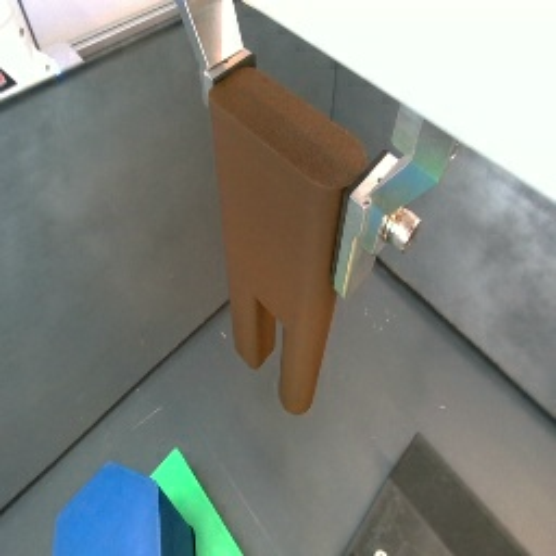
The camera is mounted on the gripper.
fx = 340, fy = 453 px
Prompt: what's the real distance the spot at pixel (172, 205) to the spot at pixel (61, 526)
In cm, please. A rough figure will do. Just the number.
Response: 24

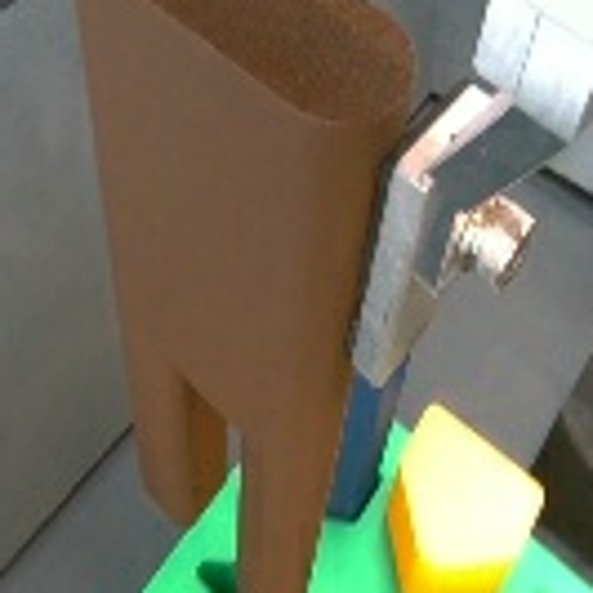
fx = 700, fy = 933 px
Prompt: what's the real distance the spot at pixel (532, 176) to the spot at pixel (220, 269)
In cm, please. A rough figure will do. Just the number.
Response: 53

